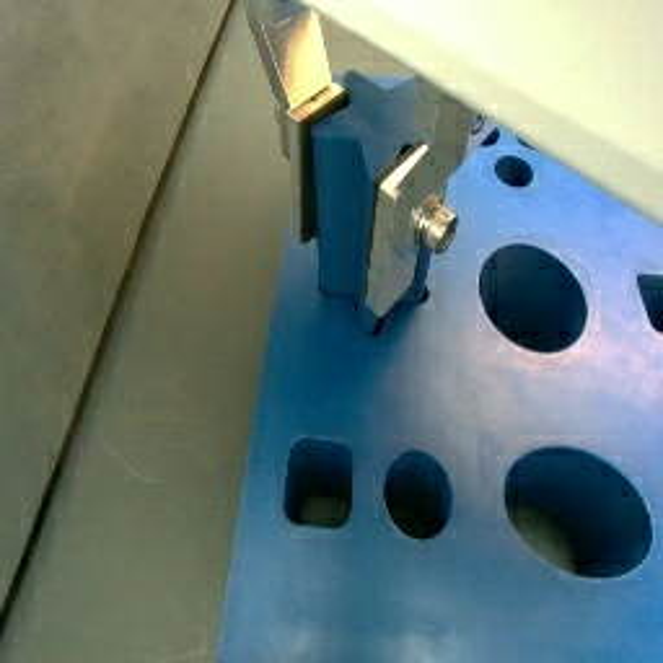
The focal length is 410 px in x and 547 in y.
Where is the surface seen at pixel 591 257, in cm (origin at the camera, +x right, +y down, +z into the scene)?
(11.7, -2.5, 17.6)

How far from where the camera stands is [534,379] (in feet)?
0.50

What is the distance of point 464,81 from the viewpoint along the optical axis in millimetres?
71

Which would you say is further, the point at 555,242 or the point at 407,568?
the point at 555,242

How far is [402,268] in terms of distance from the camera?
130mm

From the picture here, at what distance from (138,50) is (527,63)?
0.985ft

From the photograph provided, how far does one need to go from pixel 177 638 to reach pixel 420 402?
0.12 m

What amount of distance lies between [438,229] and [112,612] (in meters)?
0.17

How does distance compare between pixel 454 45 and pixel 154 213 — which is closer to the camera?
pixel 454 45

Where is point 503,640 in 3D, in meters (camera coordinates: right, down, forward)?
(0.052, 0.066, 0.116)

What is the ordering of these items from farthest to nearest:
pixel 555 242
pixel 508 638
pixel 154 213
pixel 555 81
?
pixel 154 213 → pixel 555 242 → pixel 508 638 → pixel 555 81

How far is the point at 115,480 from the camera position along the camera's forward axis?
19.4 cm

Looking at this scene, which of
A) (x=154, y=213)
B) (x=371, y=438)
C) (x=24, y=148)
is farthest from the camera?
(x=154, y=213)

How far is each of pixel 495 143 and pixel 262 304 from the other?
5.61 inches

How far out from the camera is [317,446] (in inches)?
5.81

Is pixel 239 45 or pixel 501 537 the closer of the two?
pixel 501 537

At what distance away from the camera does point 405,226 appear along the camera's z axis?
117mm

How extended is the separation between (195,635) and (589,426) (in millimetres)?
163

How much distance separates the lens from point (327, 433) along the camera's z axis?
146 mm

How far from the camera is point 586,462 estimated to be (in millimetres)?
143

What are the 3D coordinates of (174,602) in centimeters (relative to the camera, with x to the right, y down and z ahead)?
(-6.3, 8.5, 17.0)

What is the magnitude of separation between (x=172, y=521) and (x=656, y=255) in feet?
0.76

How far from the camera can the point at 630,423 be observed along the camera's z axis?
0.469 feet
